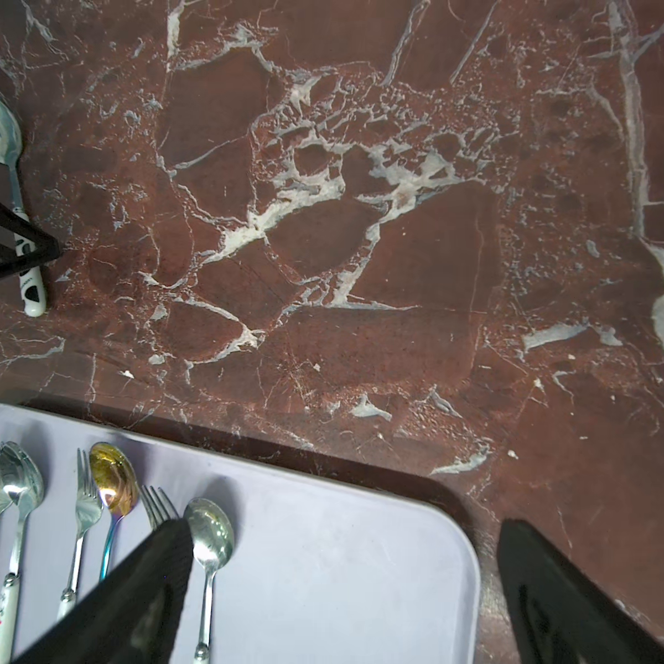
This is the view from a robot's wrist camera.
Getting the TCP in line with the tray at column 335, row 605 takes 0.5 cm left and 15.4 cm down.
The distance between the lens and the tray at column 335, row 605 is 22.7 cm.
